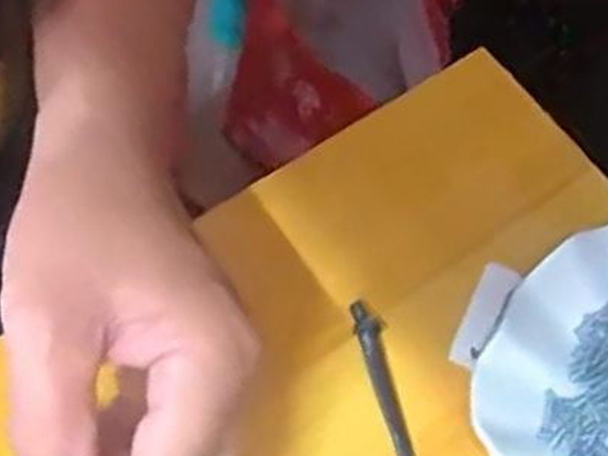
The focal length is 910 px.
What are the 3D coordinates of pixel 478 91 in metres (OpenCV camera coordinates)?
(0.076, -0.058, 0.422)

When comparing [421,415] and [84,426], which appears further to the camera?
[421,415]

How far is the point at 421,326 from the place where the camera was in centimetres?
36.5

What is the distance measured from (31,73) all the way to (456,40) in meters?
0.561

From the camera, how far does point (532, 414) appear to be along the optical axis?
13.29 inches

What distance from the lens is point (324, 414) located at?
0.335 meters

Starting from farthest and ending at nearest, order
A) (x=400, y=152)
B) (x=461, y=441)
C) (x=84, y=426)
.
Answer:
1. (x=400, y=152)
2. (x=461, y=441)
3. (x=84, y=426)

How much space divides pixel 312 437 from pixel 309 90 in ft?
1.651

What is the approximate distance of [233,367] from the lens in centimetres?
25.3

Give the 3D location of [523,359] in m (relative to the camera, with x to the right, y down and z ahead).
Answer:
(0.081, 0.050, 0.343)

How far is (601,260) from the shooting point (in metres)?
0.367

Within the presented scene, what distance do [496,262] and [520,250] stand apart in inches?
0.48

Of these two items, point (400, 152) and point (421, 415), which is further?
point (400, 152)

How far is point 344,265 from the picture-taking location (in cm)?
37.1

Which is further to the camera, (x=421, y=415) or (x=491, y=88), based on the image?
(x=491, y=88)

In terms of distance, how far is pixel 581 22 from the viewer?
0.769m

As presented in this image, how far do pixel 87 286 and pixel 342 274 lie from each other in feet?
0.471

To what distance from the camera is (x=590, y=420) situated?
0.346 meters

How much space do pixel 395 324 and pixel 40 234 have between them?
157 mm

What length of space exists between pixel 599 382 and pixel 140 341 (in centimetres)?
19.1

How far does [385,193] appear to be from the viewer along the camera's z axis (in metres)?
0.392

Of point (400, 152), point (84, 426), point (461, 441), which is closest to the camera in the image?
point (84, 426)

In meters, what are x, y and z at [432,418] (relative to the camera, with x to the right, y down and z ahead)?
(0.048, 0.073, 0.345)
